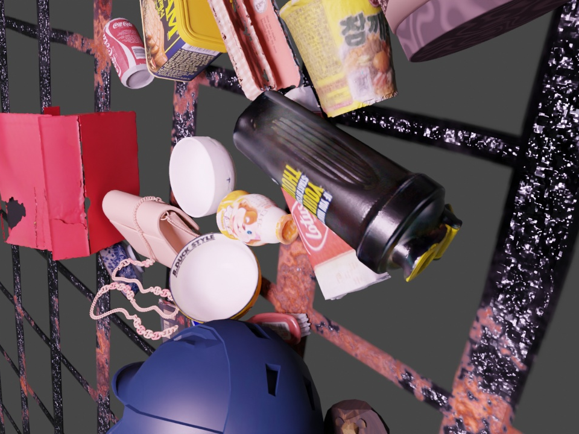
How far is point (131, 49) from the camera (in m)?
0.80
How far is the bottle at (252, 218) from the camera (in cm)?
66.0
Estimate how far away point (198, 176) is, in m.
0.70
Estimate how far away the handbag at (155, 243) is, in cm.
77.9
